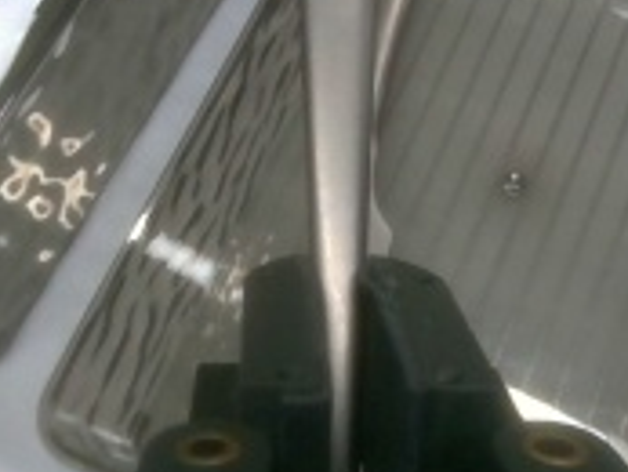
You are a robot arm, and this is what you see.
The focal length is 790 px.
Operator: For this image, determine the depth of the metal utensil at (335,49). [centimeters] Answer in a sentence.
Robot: The range from the camera to the metal utensil at (335,49) is 8.5 centimeters.
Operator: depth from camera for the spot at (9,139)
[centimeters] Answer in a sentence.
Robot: The camera is separated from the spot at (9,139) by 19.0 centimeters.
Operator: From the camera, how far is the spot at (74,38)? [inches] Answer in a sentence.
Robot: The estimated depth of the spot at (74,38) from the camera is 7.8 inches.
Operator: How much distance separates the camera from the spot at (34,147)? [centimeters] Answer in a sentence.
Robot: In camera coordinates, the spot at (34,147) has a depth of 20.3 centimeters.
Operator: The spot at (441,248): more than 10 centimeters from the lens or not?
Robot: Yes
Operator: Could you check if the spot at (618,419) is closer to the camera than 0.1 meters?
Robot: No
